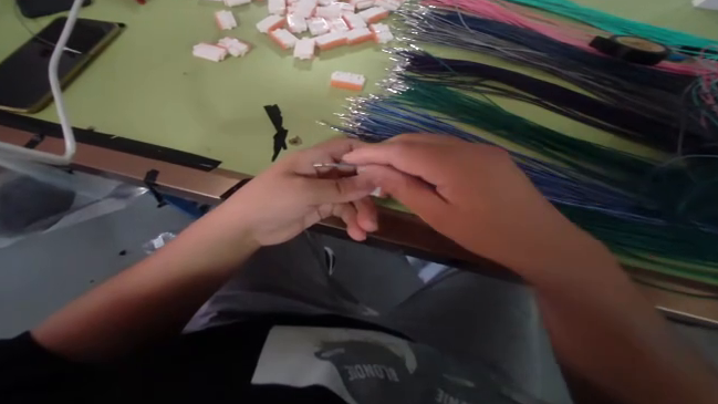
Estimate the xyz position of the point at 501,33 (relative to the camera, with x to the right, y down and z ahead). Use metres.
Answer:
(0.161, -0.244, 0.364)

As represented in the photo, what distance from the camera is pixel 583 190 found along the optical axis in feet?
1.059

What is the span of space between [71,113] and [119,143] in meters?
0.067

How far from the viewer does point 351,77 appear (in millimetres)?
321

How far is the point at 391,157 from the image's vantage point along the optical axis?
18.6 cm

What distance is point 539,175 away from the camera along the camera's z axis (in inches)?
12.60

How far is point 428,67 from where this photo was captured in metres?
0.340

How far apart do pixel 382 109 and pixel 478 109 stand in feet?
0.294

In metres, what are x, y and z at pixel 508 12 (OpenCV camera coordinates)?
(0.181, -0.290, 0.379)

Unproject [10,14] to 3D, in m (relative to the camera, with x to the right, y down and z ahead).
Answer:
(-0.397, -0.270, 0.288)

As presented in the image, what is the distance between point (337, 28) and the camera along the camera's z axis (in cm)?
33.6

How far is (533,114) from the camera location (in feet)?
1.115

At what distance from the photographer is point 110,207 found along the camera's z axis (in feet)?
1.779

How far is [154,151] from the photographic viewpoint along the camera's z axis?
0.925 ft
